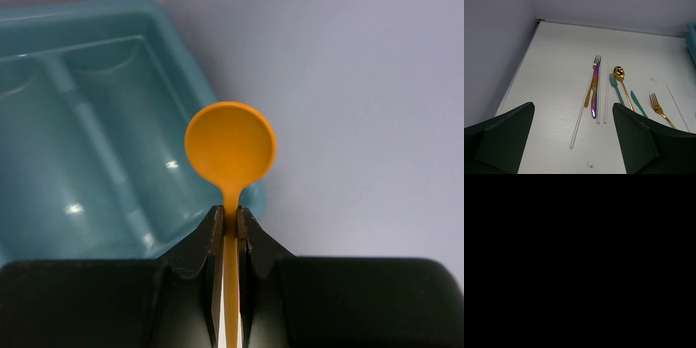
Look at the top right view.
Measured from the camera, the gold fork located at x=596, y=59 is 53.3 centimeters away.
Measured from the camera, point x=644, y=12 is 58.2 centimeters away.
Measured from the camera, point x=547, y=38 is 59.4 centimeters away.
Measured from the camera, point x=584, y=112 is 42.6 centimeters away.
